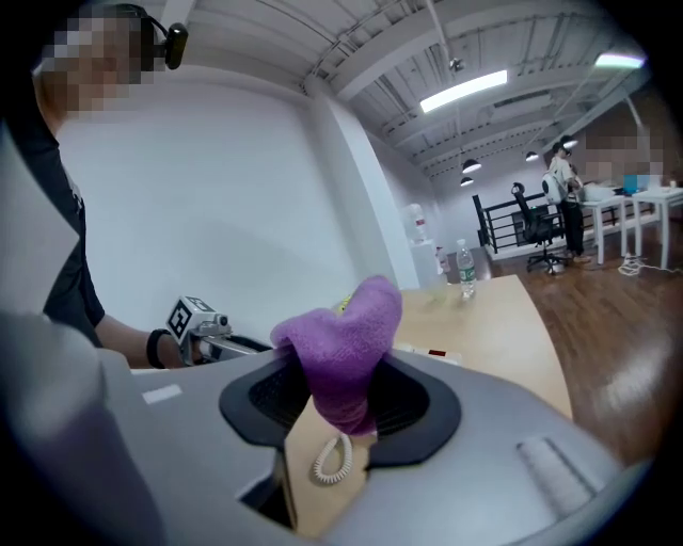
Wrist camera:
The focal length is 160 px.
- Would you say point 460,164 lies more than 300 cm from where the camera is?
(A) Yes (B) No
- (A) Yes
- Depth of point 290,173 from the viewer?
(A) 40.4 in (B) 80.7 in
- (A) 40.4 in
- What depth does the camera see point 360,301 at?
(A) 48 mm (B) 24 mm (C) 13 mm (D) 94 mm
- (D) 94 mm
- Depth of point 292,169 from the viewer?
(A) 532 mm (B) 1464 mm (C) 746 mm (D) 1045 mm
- (D) 1045 mm
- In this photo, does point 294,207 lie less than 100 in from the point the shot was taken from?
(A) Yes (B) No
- (A) Yes
